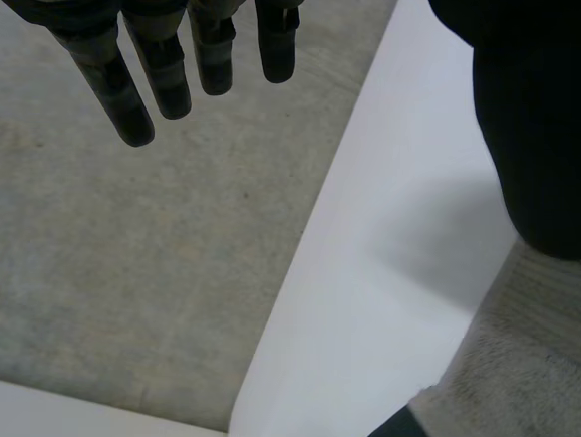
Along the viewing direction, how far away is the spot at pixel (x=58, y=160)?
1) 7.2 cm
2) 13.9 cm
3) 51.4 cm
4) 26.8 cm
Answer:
3
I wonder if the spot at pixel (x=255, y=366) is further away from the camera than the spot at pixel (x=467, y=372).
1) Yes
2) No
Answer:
1
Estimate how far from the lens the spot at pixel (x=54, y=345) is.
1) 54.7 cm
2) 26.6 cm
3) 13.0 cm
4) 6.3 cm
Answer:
1
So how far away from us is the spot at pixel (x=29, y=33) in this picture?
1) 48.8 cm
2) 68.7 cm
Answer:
1
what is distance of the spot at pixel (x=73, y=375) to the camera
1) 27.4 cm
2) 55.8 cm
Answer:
2
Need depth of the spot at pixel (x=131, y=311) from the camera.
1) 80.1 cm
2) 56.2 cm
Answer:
2
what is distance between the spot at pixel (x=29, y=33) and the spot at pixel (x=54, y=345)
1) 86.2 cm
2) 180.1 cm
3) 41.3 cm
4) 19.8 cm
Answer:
3
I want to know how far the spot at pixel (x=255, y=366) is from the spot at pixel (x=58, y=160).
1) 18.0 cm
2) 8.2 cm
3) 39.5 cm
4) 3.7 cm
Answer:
3
